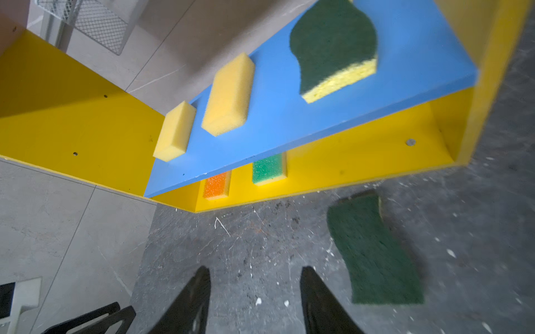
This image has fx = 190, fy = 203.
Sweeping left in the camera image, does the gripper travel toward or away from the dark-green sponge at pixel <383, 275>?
away from
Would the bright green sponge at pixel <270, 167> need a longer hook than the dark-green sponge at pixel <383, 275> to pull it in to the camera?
yes
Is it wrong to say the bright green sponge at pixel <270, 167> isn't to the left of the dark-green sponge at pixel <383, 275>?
yes
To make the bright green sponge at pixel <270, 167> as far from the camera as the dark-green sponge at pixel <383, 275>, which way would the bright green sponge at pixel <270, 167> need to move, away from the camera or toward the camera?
toward the camera
